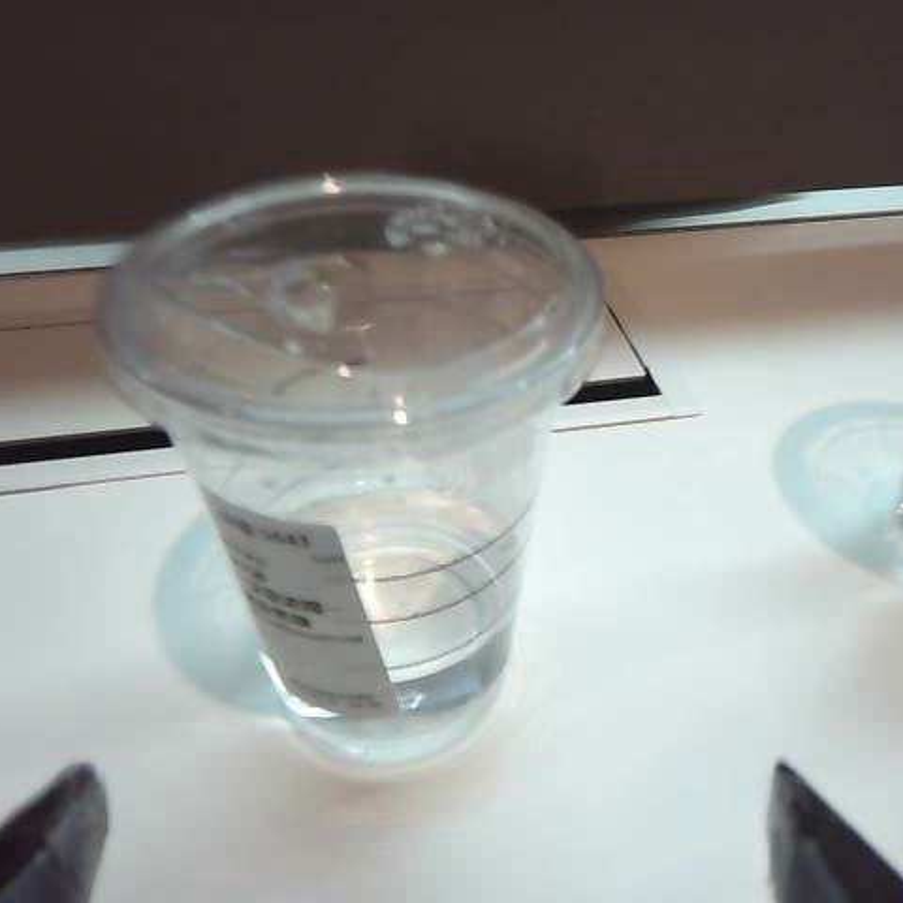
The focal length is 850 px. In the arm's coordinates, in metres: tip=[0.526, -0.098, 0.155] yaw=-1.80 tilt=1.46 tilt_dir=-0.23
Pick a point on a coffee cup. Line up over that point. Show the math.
Coffee cup: pixel (350, 473)
Spot straight below the gripper: below the picture
Offset right in the picture ≈ -0.019 m
Offset up in the picture ≈ 0.060 m
Picture right, in the arm's axes = (cos(yaw), sin(yaw)) = (cos(-1.80), sin(-1.80)) = (-0.227, -0.974)
Picture up, in the arm's axes = (-sin(yaw), cos(yaw)) = (0.974, -0.227)
Move = offset right × picture right + offset up × picture up = -0.019 × (-0.227, -0.974) + 0.060 × (0.974, -0.227) = (0.063, 0.005) m
Goal = tip + move = (0.526, -0.098) + (0.063, 0.005) = (0.589, -0.093) m
Distance to move = √(0.063² + 0.005²) = 0.063 m
Already lined up (within 0.02 m)? 0.063 ≥ 0.02, so no
